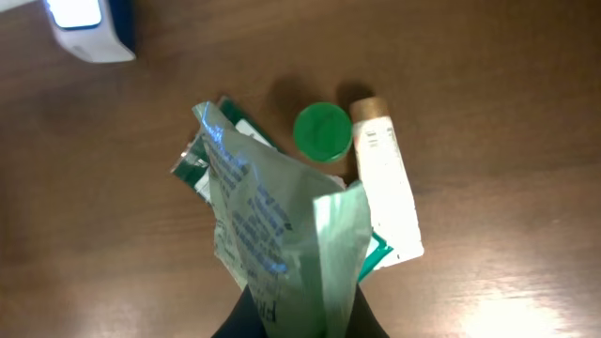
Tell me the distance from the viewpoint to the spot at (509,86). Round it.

0.38 meters

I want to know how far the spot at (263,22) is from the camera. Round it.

0.44 meters

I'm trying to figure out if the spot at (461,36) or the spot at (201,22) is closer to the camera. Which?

the spot at (461,36)

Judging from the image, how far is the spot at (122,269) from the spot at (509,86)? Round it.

0.61 meters

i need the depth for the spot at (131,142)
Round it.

0.47 meters

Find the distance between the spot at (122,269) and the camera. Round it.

0.48 meters

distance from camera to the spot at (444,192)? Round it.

0.40 meters

